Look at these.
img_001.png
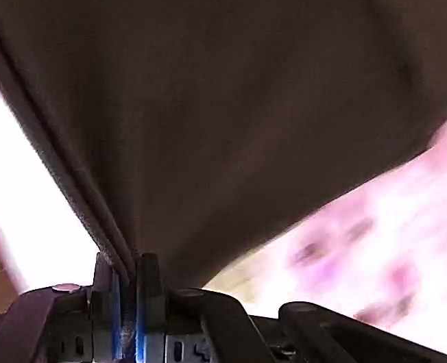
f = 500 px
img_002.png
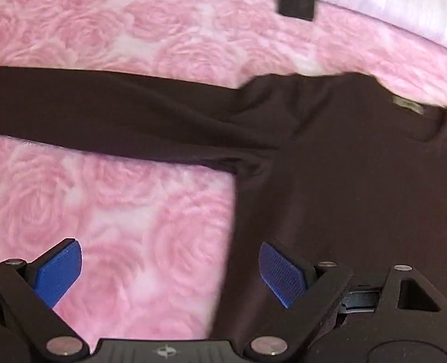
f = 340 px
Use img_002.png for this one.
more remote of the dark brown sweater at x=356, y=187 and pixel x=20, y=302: the dark brown sweater at x=356, y=187
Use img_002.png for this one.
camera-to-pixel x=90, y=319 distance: 0.309 m
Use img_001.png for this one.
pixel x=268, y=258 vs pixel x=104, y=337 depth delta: 0.237 m
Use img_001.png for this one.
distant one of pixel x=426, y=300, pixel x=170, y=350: pixel x=426, y=300
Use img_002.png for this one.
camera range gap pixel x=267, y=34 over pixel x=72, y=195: 0.179 m
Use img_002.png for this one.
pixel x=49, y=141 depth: 0.371 m
